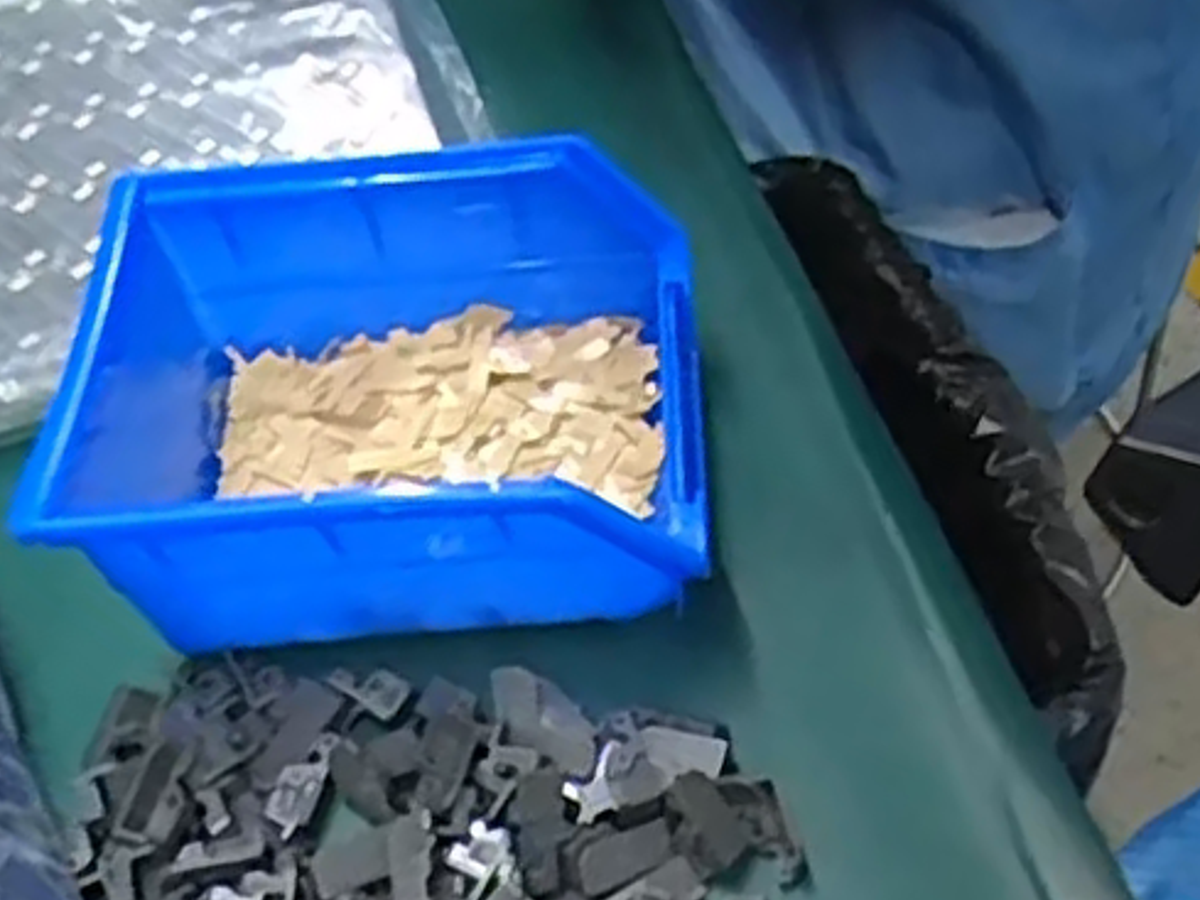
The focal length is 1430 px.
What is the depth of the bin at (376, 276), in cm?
34.4
